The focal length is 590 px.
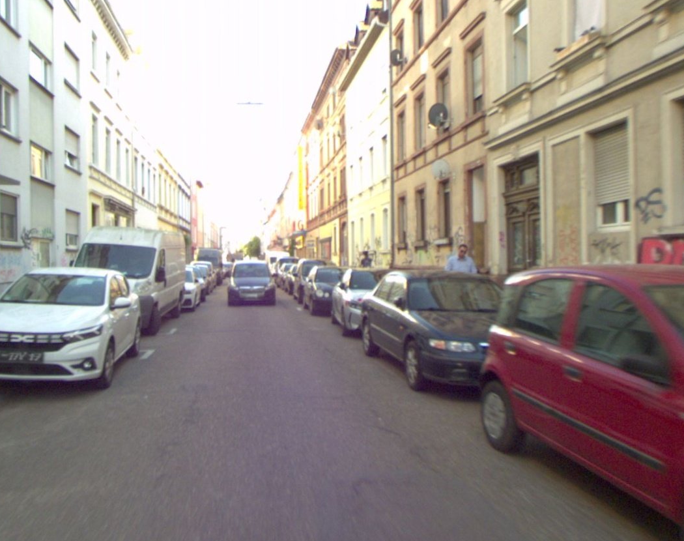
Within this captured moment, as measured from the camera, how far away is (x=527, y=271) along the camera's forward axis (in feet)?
47.5

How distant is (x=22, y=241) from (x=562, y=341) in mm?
13685

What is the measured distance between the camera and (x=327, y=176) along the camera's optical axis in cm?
4610

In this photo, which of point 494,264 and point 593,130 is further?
point 494,264

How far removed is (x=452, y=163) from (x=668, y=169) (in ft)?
30.3

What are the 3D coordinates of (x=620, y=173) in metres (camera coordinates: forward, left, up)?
(10.98, -4.56, 1.64)

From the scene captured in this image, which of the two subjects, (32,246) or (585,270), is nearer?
(585,270)

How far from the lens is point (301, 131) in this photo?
197 ft

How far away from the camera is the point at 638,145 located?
33.3 ft

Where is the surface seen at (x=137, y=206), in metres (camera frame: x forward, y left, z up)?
(29.65, 10.85, 3.33)

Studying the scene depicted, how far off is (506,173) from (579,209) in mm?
3607

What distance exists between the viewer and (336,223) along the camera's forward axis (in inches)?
1610

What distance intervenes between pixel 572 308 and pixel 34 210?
48.1ft

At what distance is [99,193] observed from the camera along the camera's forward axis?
21.6m

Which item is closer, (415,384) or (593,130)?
(415,384)

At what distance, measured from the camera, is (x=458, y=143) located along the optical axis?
1800cm

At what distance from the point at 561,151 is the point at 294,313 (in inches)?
356

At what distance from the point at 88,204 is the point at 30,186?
5.63 meters

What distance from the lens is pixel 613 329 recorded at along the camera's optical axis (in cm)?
399

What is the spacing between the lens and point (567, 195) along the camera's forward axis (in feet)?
40.3

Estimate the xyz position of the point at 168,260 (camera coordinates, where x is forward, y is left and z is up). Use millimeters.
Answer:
(14158, 4395, 242)

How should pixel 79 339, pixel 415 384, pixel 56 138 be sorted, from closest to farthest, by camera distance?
pixel 79 339 → pixel 415 384 → pixel 56 138

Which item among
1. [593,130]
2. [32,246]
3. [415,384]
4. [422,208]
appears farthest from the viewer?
[422,208]
